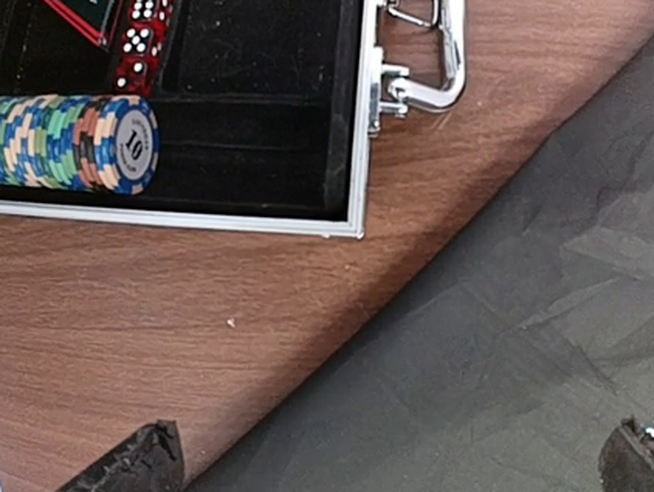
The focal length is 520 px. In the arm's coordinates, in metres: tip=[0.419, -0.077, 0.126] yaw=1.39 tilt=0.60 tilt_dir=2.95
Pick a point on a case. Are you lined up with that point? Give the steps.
Case: pixel (276, 89)
Where the gripper would land if lowered straight down: (393, 372)
Gap right in the picture ~ -0.048 m
Gap up in the picture ~ 0.115 m
Picture right, in the arm's axes = (cos(yaw), sin(yaw)) = (cos(1.39), sin(1.39)) = (0.180, 0.984)
Picture up, in the arm's axes = (-sin(yaw), cos(yaw)) = (-0.984, 0.180)
Move = gap right * picture right + gap up * picture up = -0.048 * (0.180, 0.984) + 0.115 * (-0.984, 0.180) = (-0.122, -0.027) m
New position = tip + move = (0.419, -0.077) + (-0.122, -0.027) = (0.297, -0.104) m
Distance to move = sqrt((-0.122)**2 + (-0.027)**2) = 0.125 m
Lined up (within 0.02 m)? 0.125 >= 0.02, so no
